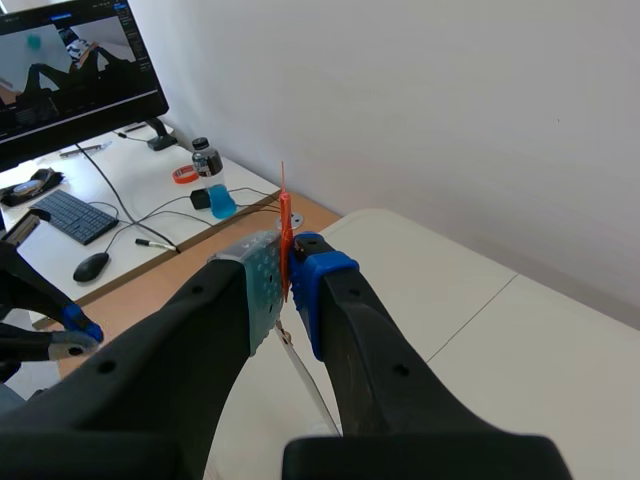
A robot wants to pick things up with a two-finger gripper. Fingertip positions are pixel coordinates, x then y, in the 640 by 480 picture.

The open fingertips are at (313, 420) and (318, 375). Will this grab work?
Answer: No

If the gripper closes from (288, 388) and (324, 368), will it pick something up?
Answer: Yes

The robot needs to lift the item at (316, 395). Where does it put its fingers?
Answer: [[304, 405], [330, 389]]

